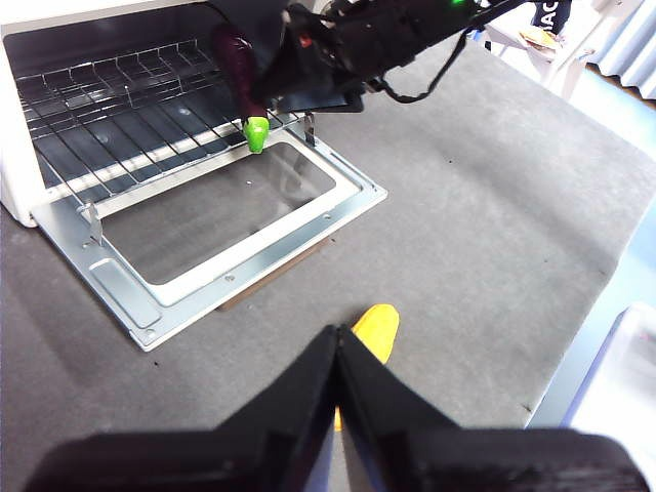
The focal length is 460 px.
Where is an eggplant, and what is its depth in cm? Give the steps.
Position in the image: (231, 46)
Endpoints: (221, 24), (266, 136)
Apparent size = √((266 - 221)² + (136 - 24)²) = 121 px
True size ≈ 11.4 cm
Distance = focal length · true size / apparent size = 460 · 11.4 / 121 = 43.3 cm
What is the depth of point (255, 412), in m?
0.084
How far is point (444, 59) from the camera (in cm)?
83.9
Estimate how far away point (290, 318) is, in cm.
43.1
